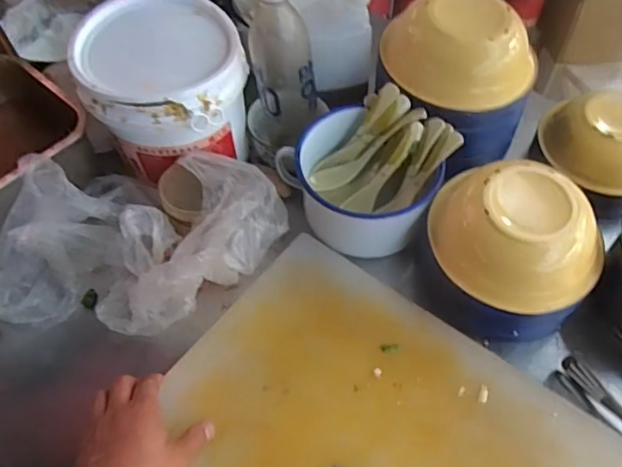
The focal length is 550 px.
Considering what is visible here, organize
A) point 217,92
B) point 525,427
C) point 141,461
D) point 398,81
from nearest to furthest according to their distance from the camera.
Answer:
point 141,461
point 525,427
point 217,92
point 398,81

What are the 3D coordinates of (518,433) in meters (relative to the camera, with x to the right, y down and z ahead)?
(0.208, 0.201, 0.518)

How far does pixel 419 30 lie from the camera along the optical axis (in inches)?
25.02

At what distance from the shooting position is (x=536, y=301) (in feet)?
1.796

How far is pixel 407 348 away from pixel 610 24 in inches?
57.29

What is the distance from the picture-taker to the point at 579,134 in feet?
2.188

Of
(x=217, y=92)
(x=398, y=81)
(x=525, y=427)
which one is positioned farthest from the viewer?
(x=398, y=81)

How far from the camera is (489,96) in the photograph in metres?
0.647

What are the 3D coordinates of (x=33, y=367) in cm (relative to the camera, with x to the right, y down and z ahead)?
(-28.7, 14.1, 60.2)

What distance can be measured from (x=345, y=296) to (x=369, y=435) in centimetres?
15.3

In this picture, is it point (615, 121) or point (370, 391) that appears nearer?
point (370, 391)

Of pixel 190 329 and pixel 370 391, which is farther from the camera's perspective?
pixel 190 329

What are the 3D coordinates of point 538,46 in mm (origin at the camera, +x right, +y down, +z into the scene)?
(767, -627, 1790)

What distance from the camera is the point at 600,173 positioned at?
0.665m

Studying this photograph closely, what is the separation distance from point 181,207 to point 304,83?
0.627 ft

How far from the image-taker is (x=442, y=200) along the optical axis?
0.591 meters

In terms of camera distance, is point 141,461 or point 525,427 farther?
point 525,427

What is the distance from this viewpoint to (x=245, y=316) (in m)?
0.595

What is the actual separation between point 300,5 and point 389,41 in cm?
12.9

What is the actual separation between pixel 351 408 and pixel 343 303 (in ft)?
0.381

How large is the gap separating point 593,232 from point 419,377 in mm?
241

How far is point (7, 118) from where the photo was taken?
69.1 cm

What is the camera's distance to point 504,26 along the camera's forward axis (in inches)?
24.42
